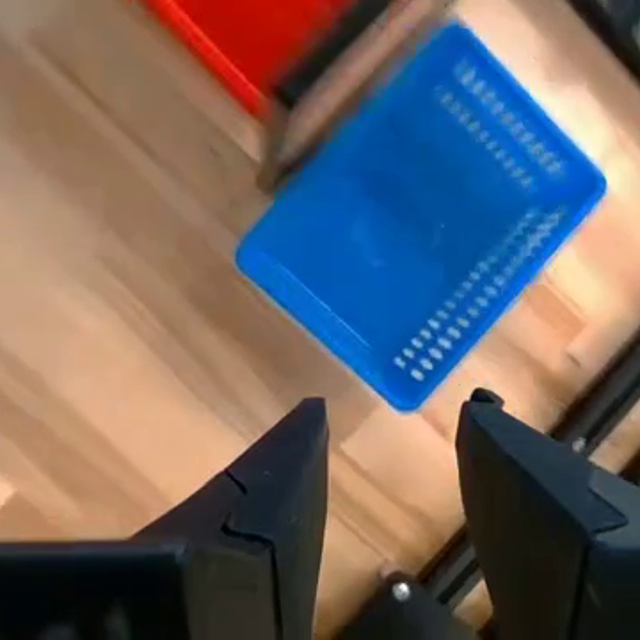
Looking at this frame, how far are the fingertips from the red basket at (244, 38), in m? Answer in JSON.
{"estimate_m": 0.273}

